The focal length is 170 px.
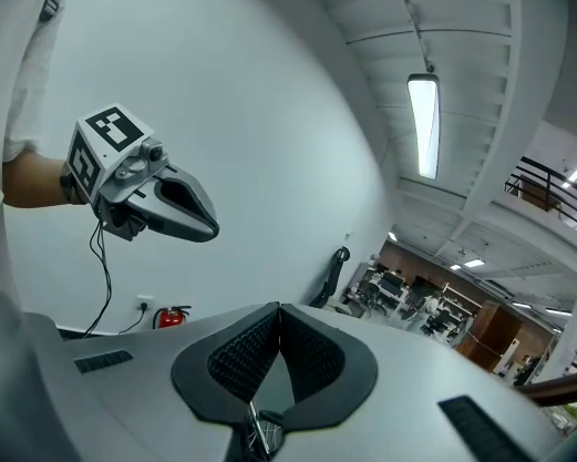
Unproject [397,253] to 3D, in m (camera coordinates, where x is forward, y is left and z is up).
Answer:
(5.969, -4.257, -0.910)

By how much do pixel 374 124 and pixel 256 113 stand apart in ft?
4.24

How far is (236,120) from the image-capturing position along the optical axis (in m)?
0.65

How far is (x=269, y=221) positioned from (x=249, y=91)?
28.66 inches

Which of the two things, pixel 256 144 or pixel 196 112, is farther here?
pixel 256 144

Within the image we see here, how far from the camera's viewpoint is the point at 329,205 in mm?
1398

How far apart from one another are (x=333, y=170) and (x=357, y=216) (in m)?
0.80

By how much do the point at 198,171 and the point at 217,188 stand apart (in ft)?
0.41

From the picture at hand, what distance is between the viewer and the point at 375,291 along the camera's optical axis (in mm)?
3069

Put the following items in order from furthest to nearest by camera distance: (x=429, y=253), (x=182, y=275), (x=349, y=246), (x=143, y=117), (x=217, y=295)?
(x=429, y=253), (x=349, y=246), (x=217, y=295), (x=182, y=275), (x=143, y=117)

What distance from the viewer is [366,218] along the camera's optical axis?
2.05m

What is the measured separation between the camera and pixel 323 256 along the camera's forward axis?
1711mm

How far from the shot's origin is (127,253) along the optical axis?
1.897 ft

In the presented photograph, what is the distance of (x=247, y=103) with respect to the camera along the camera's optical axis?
645 millimetres

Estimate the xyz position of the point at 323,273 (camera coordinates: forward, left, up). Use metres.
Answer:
(1.891, -0.407, -0.485)

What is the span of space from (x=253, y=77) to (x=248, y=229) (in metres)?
0.81

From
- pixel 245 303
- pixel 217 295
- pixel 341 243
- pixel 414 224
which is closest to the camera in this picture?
pixel 217 295

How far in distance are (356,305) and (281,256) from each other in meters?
2.00

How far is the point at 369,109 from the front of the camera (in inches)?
47.86

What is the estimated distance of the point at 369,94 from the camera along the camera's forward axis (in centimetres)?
114.1

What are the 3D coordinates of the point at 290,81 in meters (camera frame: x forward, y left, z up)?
(0.709, -0.019, 0.804)

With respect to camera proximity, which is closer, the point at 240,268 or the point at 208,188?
the point at 208,188
